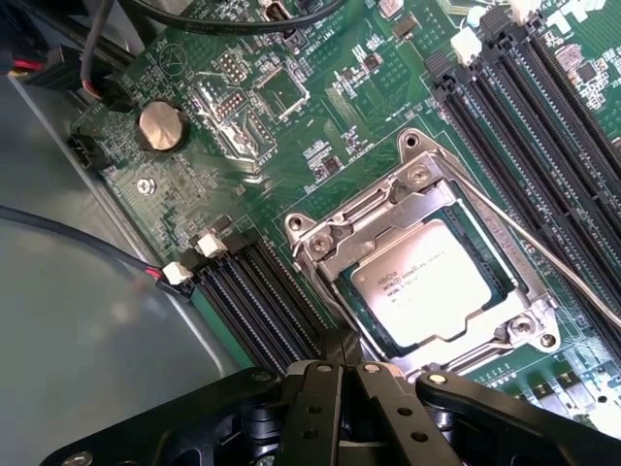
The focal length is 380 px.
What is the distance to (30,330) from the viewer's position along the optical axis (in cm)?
11.1

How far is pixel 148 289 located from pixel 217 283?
29mm

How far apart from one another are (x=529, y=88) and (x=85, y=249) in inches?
6.76

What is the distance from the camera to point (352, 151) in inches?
5.91

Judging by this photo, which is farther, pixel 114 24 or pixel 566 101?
pixel 114 24

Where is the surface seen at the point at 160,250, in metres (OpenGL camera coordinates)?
(-0.069, -0.006, -0.176)

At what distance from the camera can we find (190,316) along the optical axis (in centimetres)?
17.3

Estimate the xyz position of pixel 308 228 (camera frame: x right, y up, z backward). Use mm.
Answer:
(-1, 4, -158)

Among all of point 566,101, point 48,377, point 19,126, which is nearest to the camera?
point 48,377

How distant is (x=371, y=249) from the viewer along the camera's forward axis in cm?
14.8

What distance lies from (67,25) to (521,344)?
23.1 centimetres

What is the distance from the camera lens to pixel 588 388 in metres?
0.149

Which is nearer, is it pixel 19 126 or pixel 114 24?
pixel 19 126

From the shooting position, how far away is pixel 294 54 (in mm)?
148

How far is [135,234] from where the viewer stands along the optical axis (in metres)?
0.173

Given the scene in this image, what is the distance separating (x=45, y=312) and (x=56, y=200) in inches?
2.01

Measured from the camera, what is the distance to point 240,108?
156 millimetres

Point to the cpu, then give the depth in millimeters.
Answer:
(426, 282), 146 millimeters
